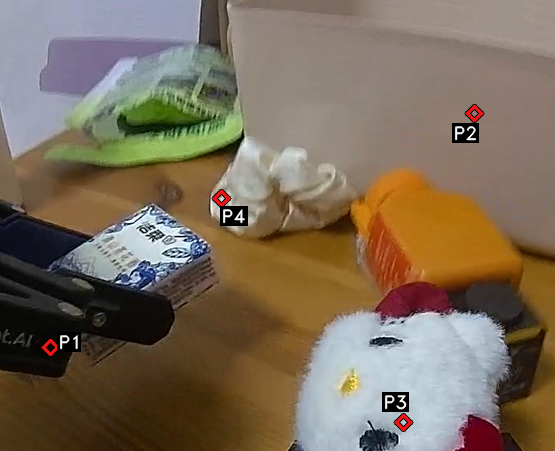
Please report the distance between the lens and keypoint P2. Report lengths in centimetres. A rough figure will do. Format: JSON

{"value_cm": 27}

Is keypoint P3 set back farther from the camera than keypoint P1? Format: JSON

{"value": false}

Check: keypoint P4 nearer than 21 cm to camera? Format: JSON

{"value": false}

